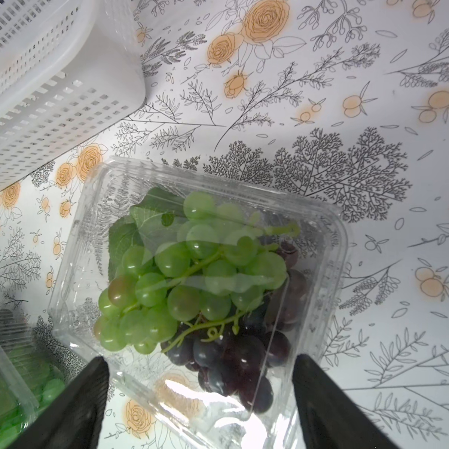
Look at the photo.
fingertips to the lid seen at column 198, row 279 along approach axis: 4.8 cm
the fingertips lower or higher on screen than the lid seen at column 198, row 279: lower
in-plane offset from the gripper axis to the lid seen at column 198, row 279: left 0.0 cm, up 0.2 cm
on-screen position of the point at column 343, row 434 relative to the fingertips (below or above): below
